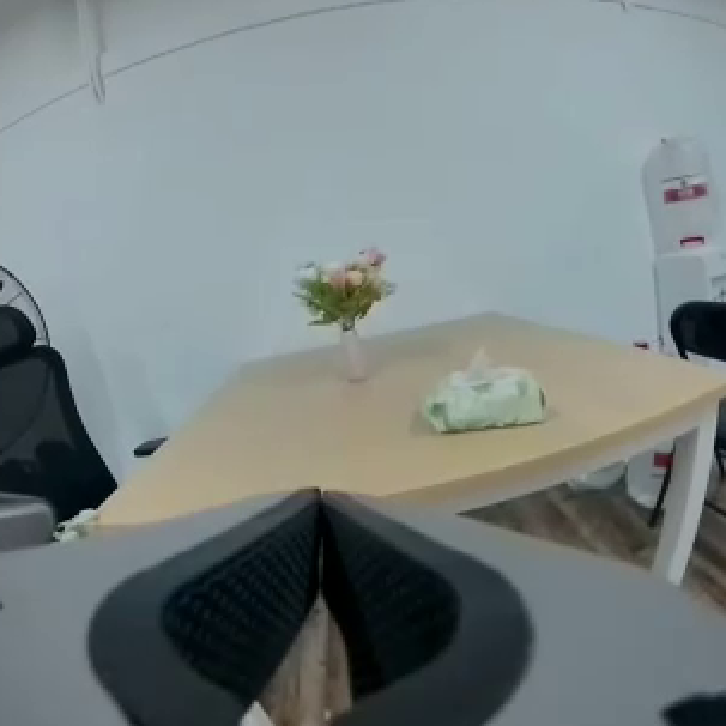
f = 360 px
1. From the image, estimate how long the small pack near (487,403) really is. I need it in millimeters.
159 millimeters
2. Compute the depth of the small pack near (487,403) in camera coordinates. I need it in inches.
18.3 inches
